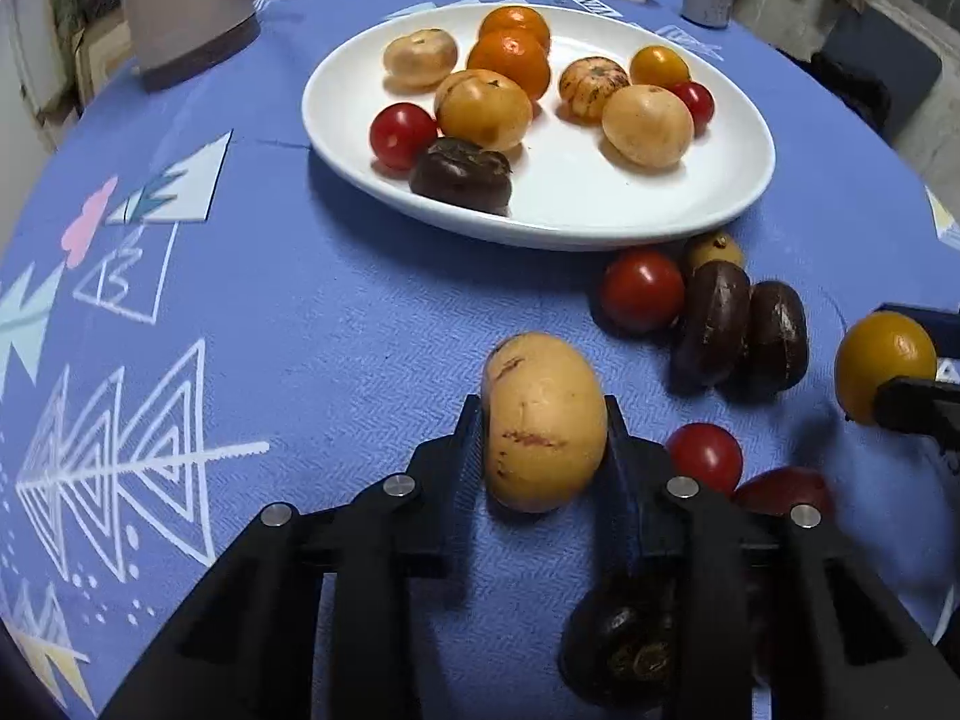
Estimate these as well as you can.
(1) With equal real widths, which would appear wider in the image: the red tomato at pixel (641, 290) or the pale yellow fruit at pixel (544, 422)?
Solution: The pale yellow fruit.
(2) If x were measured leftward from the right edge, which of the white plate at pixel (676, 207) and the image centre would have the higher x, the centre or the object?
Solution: The centre.
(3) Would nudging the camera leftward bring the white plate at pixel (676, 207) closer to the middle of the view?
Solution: No.
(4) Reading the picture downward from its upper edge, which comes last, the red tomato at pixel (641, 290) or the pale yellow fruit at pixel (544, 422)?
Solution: The pale yellow fruit.
